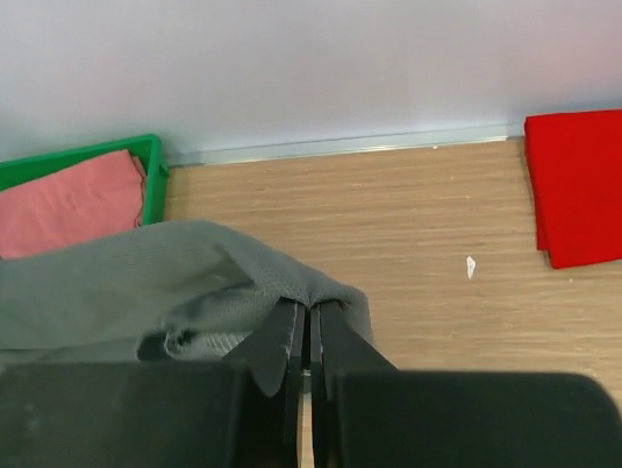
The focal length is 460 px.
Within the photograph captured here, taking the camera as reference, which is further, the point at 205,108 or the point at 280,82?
the point at 205,108

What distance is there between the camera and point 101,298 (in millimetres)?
192

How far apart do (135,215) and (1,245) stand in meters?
0.204

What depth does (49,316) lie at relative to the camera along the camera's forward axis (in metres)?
0.206

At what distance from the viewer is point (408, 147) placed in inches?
26.75

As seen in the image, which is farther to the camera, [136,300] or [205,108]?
[205,108]

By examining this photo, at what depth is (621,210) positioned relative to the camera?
1.764ft

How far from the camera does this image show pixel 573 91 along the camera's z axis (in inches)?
23.38

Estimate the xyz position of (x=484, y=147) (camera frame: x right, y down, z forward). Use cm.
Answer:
(24.8, -12.4, 64.9)

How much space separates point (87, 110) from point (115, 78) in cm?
9.6

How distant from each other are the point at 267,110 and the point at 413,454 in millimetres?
665

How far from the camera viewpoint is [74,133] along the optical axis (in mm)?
747

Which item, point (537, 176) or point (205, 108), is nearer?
point (537, 176)

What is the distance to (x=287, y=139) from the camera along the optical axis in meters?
0.724

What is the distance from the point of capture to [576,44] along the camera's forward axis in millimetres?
531

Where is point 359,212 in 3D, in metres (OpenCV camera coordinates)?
(0.069, -0.030, 0.649)

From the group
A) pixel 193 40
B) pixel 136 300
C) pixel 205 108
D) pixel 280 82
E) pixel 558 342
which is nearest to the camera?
pixel 136 300

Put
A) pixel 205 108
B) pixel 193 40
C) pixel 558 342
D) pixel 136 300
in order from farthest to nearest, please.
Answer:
pixel 205 108 > pixel 193 40 > pixel 558 342 > pixel 136 300

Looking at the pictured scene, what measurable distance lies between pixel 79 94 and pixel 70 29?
0.398 ft

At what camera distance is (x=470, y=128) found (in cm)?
66.2

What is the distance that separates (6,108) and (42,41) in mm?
184

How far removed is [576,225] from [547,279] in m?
0.075

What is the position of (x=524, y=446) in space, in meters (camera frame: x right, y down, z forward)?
(0.015, 0.015, 0.031)
